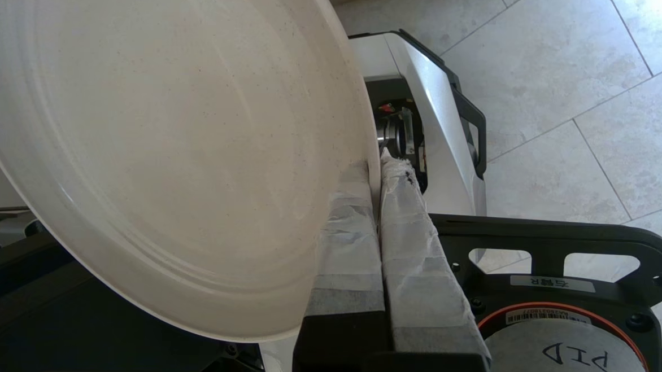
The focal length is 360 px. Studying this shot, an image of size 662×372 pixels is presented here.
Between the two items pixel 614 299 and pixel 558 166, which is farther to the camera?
pixel 558 166

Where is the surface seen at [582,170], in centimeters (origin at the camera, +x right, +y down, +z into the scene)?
(70.1, -4.4, 97.8)

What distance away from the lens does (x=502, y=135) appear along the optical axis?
1.025 metres

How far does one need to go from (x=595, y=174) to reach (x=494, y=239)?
0.998 metres

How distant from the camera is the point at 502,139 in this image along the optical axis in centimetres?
102.9

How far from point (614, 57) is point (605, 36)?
5.6cm

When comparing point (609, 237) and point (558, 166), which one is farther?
point (558, 166)

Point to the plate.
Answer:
(167, 153)

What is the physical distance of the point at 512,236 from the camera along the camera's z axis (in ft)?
0.656

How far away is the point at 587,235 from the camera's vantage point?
0.186 metres

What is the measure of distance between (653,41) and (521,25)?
29.3 centimetres

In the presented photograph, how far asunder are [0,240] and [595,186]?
1238 mm

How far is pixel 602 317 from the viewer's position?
176mm

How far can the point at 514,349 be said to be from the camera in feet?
0.560

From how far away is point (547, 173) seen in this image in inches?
40.03

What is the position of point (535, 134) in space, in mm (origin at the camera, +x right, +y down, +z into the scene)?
(573, -145, 990)

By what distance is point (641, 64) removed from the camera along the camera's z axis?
841 millimetres

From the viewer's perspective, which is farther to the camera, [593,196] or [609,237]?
[593,196]
